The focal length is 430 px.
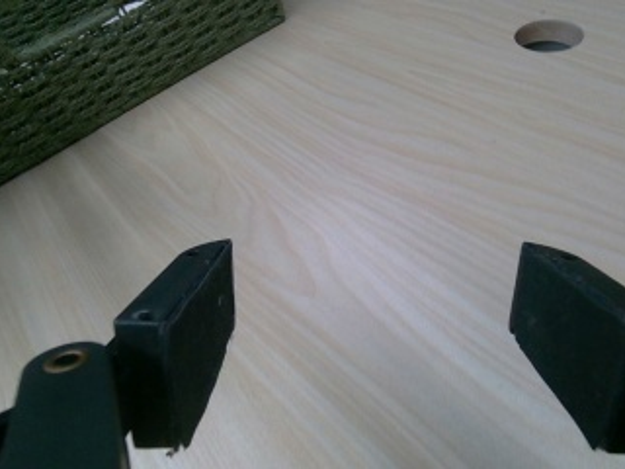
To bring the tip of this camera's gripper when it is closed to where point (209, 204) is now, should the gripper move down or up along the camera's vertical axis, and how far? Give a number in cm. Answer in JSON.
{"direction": "up", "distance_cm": 2.7}

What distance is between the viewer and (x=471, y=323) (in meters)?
0.195

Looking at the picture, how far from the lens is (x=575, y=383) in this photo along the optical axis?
76mm

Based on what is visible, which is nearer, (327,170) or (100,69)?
(327,170)

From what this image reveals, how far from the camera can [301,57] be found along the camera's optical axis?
1.253 feet

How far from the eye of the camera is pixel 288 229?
0.257 meters

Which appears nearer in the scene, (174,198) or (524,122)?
(524,122)

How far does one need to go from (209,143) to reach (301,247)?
0.438 feet

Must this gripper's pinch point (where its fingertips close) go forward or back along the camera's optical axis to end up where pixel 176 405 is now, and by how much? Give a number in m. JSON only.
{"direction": "back", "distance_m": 0.043}

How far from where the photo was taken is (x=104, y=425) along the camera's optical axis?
51 mm

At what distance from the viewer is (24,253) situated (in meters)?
0.298

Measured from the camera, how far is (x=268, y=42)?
1.358 feet

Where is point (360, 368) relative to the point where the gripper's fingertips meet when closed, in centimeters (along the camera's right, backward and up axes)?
(0.8, -8.2, -5.5)

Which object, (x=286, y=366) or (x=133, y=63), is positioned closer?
(x=286, y=366)

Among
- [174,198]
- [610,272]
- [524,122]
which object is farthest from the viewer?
[174,198]

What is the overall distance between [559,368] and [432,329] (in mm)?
119

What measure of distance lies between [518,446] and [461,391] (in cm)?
2.8

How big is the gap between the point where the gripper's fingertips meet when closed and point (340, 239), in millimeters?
131

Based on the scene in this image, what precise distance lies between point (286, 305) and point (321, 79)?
210mm

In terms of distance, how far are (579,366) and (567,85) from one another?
0.900 ft

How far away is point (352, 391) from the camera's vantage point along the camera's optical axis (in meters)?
0.188

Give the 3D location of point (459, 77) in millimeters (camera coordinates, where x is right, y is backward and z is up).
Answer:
(111, -313, 118)

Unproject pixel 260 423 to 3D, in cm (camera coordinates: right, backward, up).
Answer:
(-2.3, -19.0, -8.4)

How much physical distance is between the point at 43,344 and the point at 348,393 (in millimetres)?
176

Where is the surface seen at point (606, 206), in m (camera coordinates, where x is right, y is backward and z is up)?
(0.156, -0.217, 0.015)

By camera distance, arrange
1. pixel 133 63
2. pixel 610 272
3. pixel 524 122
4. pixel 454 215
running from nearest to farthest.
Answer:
1. pixel 610 272
2. pixel 454 215
3. pixel 524 122
4. pixel 133 63

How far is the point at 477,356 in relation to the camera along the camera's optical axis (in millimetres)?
185
